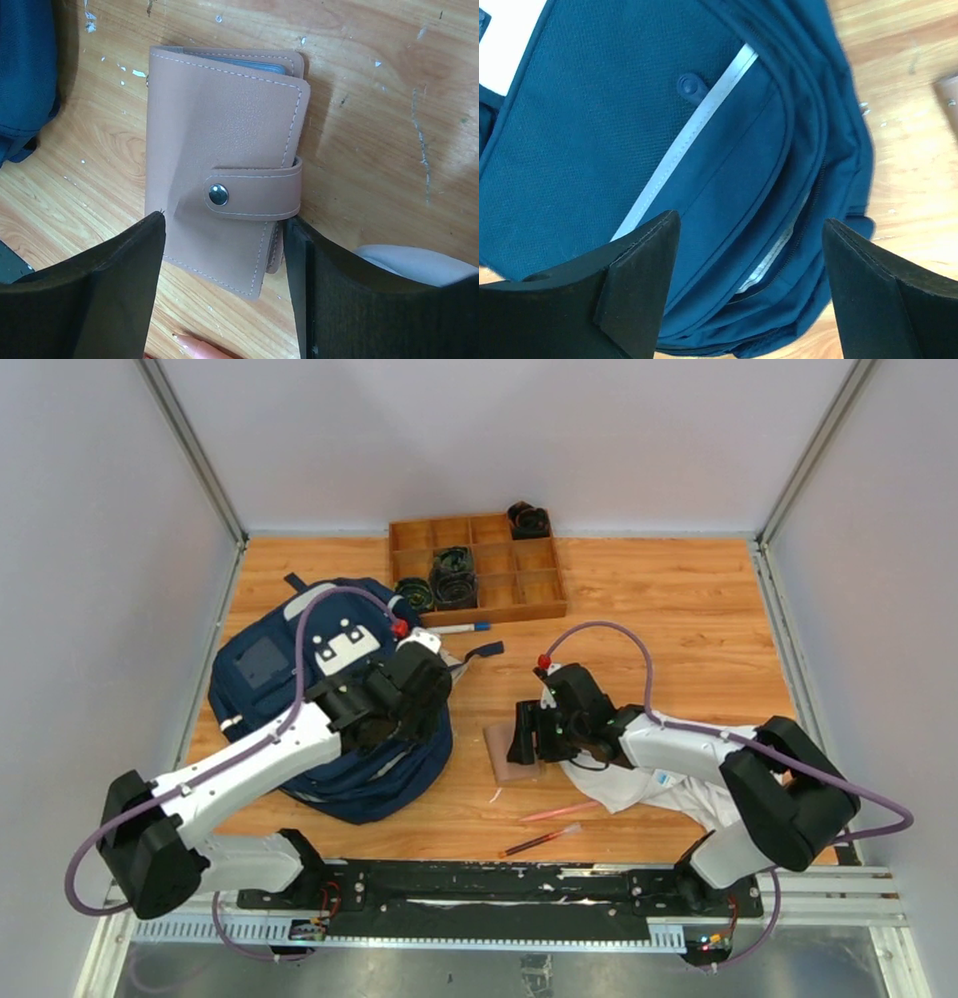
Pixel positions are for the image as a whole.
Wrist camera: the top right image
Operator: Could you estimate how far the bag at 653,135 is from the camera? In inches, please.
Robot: About 8.3 inches.
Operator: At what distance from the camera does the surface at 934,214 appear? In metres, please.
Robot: About 0.238 metres.
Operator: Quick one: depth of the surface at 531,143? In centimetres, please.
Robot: About 22.4 centimetres.
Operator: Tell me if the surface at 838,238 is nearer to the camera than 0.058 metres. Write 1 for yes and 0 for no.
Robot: 0
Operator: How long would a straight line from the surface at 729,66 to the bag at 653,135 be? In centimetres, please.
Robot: About 6.5 centimetres.
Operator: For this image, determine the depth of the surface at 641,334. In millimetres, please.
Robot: About 107 millimetres.
